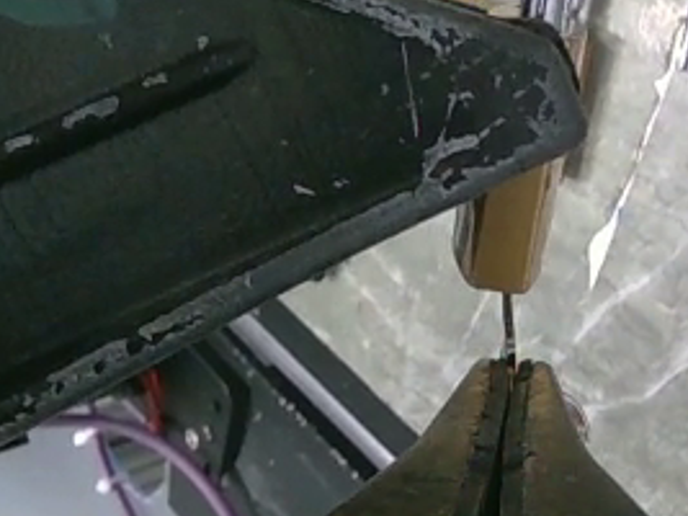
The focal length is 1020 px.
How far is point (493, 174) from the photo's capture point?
0.356 feet

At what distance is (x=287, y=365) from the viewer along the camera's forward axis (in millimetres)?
463

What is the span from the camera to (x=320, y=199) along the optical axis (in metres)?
0.110

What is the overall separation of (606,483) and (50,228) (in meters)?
0.062

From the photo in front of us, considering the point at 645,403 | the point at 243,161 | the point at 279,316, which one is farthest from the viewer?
the point at 279,316

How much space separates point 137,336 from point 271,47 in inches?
1.26

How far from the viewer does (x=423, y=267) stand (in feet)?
1.210

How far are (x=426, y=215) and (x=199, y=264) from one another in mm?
24

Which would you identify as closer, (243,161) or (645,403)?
(243,161)

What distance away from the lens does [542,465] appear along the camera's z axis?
3.92 inches

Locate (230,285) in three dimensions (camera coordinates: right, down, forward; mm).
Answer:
(-11, 3, 108)

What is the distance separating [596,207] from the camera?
0.975ft

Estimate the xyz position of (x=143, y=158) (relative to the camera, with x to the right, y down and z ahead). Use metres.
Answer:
(-0.020, -0.010, 0.109)

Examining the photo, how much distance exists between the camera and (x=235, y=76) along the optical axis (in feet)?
0.352

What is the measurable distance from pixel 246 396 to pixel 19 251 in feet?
1.242

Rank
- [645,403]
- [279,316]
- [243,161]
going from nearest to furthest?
[243,161] < [645,403] < [279,316]

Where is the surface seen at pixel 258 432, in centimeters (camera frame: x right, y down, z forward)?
(-3.7, 8.0, 48.4)

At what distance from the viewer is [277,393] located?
0.465 meters

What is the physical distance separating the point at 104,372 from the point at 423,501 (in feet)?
0.115

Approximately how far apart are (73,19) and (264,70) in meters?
0.019

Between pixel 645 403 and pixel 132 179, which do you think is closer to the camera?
pixel 132 179

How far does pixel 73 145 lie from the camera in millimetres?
108
